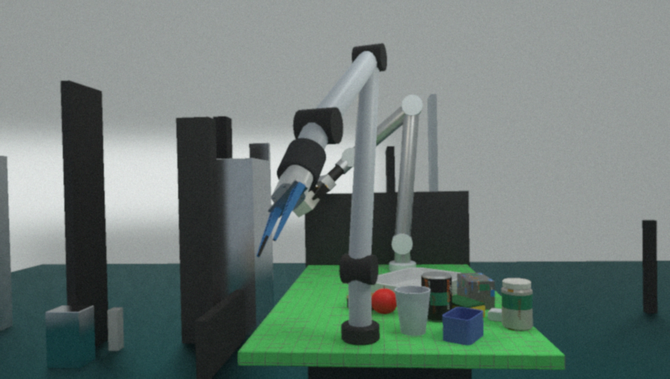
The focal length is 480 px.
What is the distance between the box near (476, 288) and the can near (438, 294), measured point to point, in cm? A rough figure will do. 16 cm.
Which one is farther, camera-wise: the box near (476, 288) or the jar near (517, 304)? The box.
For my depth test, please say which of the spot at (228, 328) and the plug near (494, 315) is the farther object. The spot at (228, 328).
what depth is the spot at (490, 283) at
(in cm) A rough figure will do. 124 cm.
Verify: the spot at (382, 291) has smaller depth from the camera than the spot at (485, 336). No.
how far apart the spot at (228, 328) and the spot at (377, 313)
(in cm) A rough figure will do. 170 cm.
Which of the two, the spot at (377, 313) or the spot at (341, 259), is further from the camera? The spot at (377, 313).
